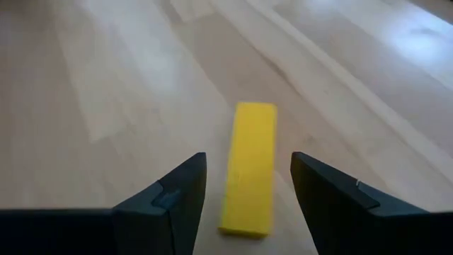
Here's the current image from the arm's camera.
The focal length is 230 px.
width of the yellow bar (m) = 0.024
